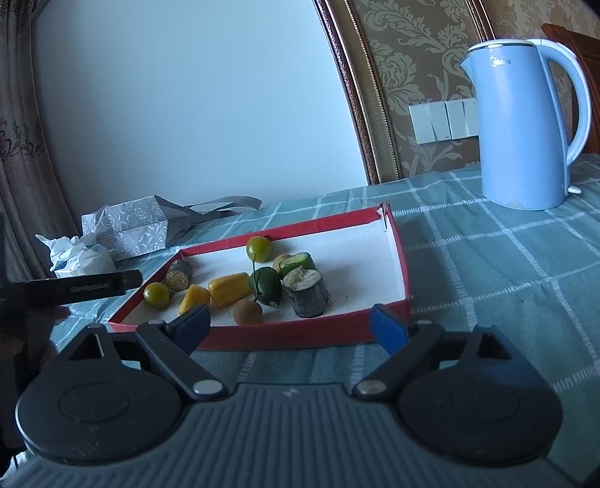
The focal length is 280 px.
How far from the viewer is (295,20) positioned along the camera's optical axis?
0.541 meters

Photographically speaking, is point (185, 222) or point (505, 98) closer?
point (505, 98)

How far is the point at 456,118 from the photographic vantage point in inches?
19.66

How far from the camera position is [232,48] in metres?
0.614

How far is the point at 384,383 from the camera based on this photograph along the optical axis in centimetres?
5.7

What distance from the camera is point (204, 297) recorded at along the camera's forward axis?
10.98 inches

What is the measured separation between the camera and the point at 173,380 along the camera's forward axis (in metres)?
0.060

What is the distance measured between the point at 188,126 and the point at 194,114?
0.135 feet

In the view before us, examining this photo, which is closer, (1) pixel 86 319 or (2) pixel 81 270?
(1) pixel 86 319

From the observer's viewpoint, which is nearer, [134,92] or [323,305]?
[323,305]

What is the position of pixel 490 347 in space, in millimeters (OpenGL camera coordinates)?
(63, -34, -67)

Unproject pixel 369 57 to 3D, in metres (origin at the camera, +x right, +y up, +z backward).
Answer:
(0.171, 0.387, -0.492)

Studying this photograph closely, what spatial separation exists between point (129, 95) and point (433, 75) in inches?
35.35

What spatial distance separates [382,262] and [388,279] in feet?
0.103

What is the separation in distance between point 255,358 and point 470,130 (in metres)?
0.624

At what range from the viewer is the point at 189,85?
687mm

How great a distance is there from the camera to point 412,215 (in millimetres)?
365

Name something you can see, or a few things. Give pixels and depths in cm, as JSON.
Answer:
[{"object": "red tray", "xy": [300, 334], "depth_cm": 19.4}]
